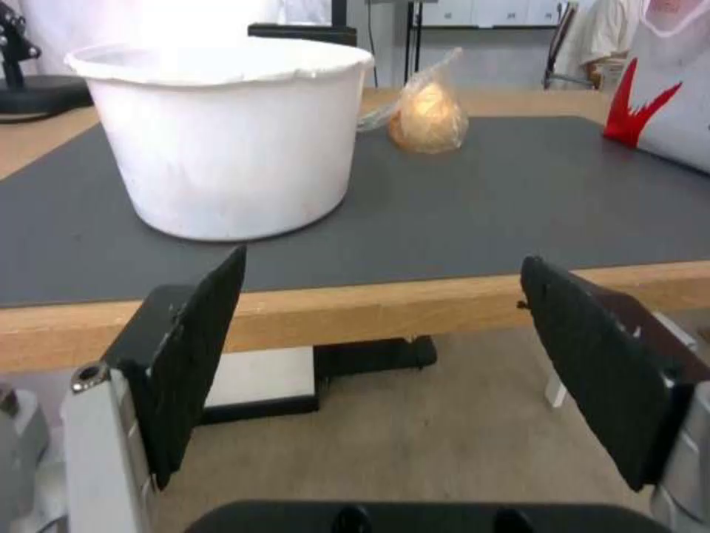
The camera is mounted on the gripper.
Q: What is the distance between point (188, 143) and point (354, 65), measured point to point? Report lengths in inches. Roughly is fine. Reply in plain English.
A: Between point (188, 143) and point (354, 65), the distance is 5 inches.
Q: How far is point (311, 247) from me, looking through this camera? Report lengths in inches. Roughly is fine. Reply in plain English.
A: The z-distance from the camera to point (311, 247) is 11 inches.
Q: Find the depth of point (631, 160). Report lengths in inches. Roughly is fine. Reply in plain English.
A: Seen from the camera, point (631, 160) lies at a depth of 18 inches.
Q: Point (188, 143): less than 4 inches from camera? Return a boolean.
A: False
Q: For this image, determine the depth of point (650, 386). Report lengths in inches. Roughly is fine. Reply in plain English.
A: Along the camera's viewing axis, point (650, 386) is 3 inches out.
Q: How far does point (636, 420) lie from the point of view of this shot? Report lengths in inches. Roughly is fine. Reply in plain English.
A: Point (636, 420) has a depth from the camera of 3 inches.
